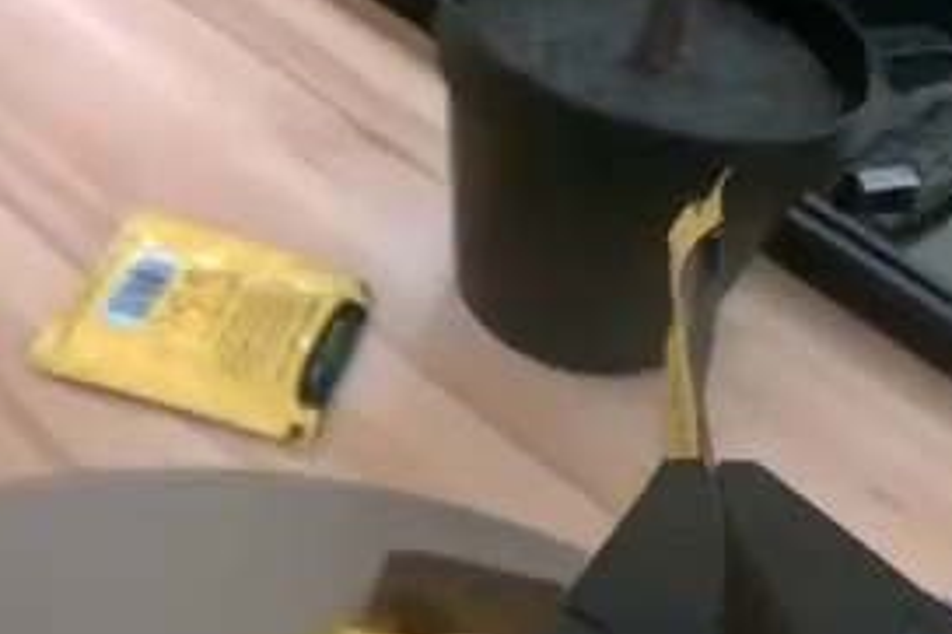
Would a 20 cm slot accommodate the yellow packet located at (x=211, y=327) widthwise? Yes
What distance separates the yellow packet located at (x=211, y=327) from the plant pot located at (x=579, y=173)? Looks like 11.2 cm.
